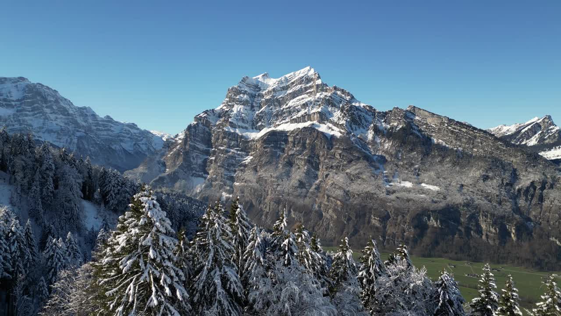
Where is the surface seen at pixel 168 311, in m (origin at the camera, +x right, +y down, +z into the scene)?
(-6.53, 8.99, 18.53)

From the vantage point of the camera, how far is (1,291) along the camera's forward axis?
4756 cm

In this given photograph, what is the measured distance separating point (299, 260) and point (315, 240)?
844cm

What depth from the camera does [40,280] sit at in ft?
156

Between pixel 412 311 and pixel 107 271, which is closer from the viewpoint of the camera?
pixel 107 271

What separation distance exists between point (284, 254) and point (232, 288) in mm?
6599

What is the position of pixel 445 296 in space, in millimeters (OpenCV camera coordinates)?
(18910, 15796, 36281)

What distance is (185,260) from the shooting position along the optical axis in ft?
83.2

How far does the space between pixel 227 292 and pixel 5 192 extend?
7849 cm

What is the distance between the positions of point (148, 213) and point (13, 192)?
79503mm

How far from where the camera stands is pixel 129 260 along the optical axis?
18.4 metres

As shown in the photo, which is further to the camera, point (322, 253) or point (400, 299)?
point (322, 253)

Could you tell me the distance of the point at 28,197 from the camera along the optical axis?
75.8 metres

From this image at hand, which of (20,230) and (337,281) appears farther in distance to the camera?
(20,230)

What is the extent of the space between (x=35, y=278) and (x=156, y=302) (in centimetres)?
4759

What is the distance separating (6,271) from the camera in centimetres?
4653

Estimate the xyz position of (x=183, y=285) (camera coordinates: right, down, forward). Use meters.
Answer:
(-6.93, 9.12, 22.59)

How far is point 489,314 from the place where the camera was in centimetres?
4125

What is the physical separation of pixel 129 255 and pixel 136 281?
5.22 ft

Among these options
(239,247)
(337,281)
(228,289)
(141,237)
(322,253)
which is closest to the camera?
(141,237)

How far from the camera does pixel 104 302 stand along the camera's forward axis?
19531 millimetres

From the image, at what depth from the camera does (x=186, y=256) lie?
2616 centimetres

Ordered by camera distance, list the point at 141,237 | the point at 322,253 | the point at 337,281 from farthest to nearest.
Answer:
the point at 322,253 > the point at 337,281 > the point at 141,237
